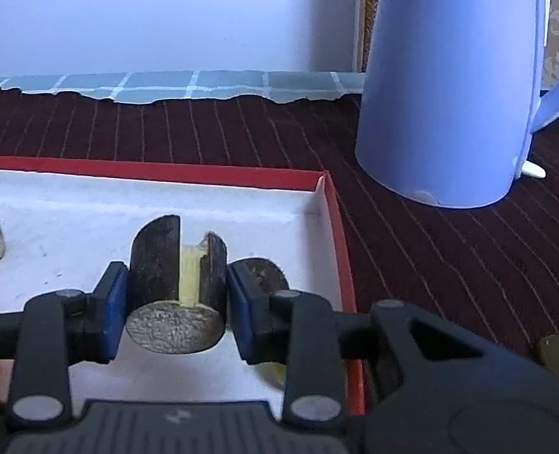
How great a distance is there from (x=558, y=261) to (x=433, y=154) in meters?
0.127

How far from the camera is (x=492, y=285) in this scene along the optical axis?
0.932 feet

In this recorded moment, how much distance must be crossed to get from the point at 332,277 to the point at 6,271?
0.199 meters

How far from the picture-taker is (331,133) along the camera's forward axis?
0.450m

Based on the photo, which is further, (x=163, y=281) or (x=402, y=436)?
(x=163, y=281)

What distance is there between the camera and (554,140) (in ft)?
1.479

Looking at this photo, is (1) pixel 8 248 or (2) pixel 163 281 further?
(1) pixel 8 248

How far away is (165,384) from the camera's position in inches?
8.53

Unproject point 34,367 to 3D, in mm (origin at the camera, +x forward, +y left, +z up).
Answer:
(64, 36, -23)

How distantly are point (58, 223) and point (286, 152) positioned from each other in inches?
7.95

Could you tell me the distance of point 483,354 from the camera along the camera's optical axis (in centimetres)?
7.5

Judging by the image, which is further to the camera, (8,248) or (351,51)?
(351,51)

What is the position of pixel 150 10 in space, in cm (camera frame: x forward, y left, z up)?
(75.1, 21.9, 38.0)

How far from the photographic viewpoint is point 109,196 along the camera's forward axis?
321 millimetres

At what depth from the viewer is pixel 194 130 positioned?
0.436 meters

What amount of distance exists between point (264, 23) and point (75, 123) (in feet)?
1.443

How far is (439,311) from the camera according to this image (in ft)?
0.877
